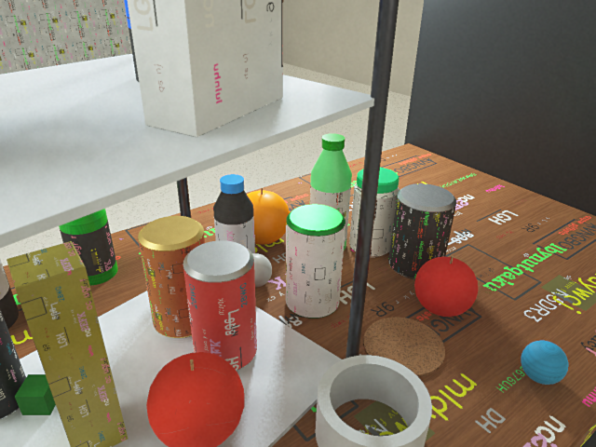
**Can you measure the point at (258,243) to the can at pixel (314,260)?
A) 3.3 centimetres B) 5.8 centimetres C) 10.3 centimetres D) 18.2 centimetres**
D

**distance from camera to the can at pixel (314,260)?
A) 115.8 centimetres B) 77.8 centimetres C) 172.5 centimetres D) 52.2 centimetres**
D

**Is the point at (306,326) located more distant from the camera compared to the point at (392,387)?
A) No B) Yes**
B

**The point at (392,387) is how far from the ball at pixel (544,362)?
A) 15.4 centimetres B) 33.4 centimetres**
A

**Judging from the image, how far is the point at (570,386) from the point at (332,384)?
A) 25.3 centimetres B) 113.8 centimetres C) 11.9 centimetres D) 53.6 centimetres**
A

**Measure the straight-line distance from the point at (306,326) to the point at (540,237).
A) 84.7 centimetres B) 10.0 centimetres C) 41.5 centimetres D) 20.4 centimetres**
C

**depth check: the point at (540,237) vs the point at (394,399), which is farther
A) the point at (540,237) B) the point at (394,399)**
A

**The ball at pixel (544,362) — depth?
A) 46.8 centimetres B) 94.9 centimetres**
A

